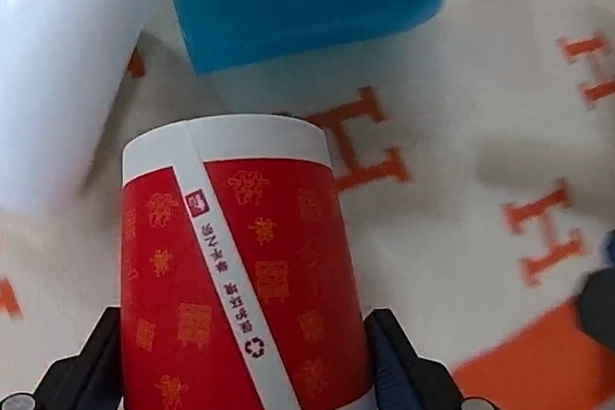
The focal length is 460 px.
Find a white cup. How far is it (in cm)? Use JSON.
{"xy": [59, 12], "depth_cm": 13.0}
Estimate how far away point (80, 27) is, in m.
0.13
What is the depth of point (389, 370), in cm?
9.4
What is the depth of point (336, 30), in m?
0.16
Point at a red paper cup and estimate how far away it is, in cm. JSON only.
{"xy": [250, 402], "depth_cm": 8.0}
